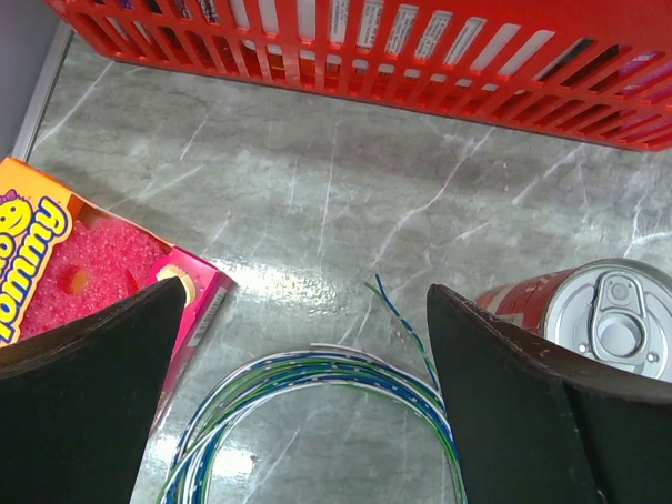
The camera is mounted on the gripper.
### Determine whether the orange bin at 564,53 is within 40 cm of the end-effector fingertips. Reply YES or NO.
YES

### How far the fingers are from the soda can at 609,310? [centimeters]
12.6 cm

